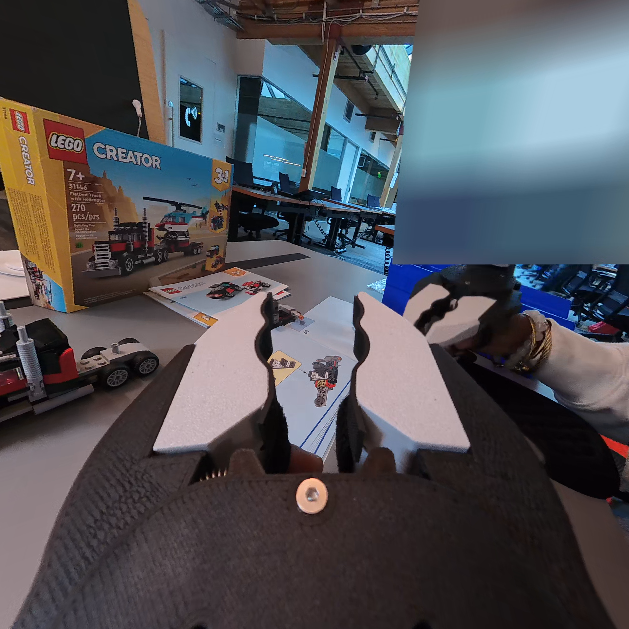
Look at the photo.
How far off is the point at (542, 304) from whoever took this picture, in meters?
0.508 m
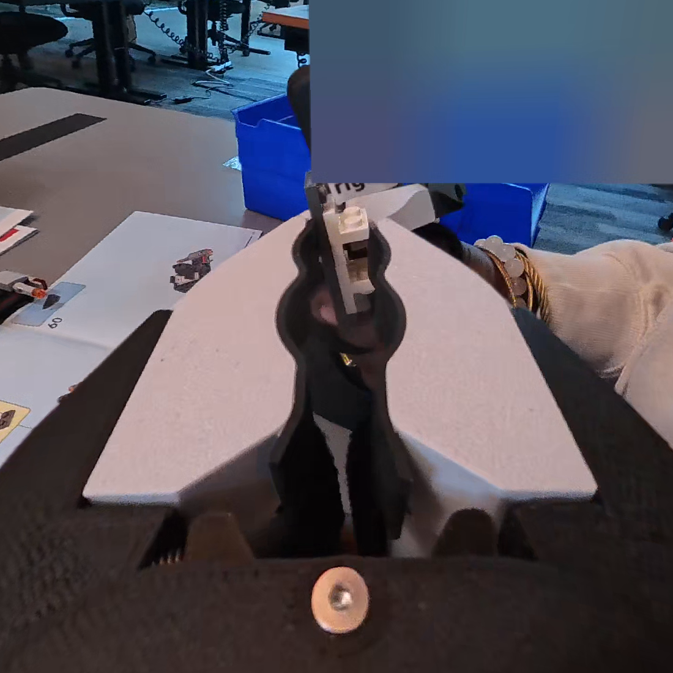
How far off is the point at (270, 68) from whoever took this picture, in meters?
4.226 m
